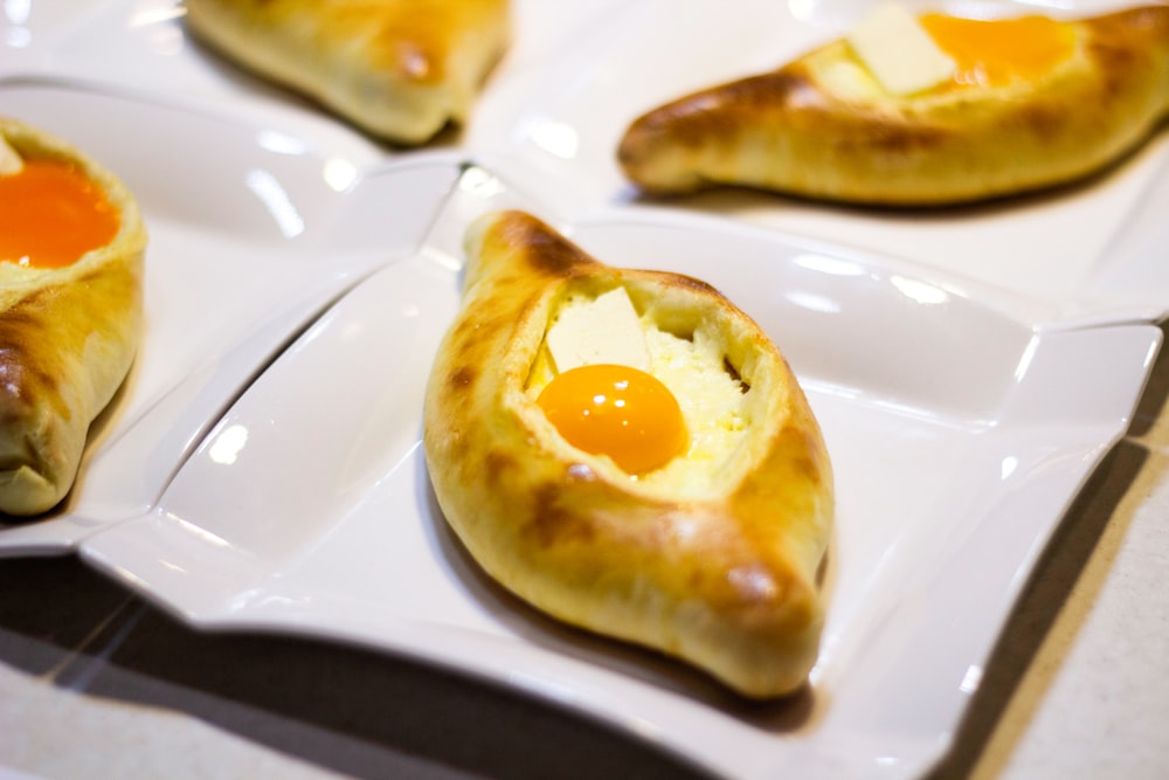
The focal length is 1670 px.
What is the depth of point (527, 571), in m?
0.384
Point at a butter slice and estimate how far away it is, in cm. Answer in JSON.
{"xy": [599, 333], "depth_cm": 42.1}
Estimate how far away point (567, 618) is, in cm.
38.2
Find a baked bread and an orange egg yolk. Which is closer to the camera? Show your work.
Baked bread: at (609, 520), depth ≈ 37.6 cm
Orange egg yolk: at (1001, 47), depth ≈ 53.4 cm
Compare the depths: 37.6 < 53.4
Closer to the camera: baked bread
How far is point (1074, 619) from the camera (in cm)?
40.2
